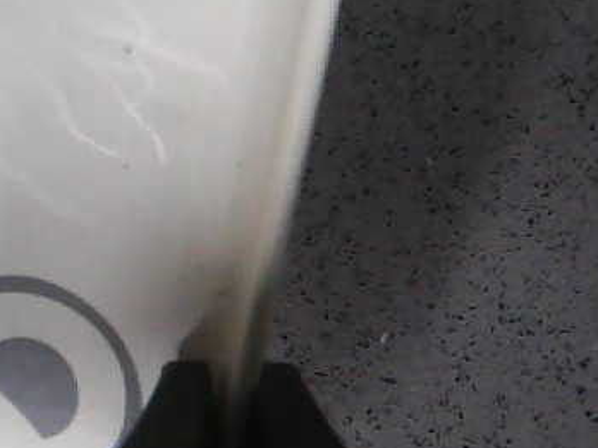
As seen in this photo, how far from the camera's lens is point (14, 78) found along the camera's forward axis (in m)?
0.123

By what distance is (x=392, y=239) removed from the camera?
11.40 inches

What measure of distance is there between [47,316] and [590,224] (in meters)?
0.207

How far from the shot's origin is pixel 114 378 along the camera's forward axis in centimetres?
13.1

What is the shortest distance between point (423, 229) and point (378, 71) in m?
0.056

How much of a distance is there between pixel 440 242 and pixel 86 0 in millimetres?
192

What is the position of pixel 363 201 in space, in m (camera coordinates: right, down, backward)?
(0.022, -0.008, -0.290)

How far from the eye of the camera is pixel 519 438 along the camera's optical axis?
11.08 inches

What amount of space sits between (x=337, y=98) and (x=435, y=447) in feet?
0.394

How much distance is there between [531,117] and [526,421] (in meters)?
0.100

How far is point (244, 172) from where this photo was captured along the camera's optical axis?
0.124 m

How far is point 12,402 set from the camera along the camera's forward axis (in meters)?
0.134

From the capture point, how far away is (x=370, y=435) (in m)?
0.284

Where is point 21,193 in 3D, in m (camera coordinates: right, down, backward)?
(-0.043, -0.005, -0.128)

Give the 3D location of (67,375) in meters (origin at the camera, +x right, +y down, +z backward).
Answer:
(-0.037, 0.024, -0.132)

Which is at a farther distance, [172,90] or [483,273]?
[483,273]

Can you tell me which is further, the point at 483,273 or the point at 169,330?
the point at 483,273

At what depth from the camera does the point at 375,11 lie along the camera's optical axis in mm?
293

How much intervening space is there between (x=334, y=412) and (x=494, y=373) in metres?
0.053

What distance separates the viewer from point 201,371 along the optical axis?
112 mm
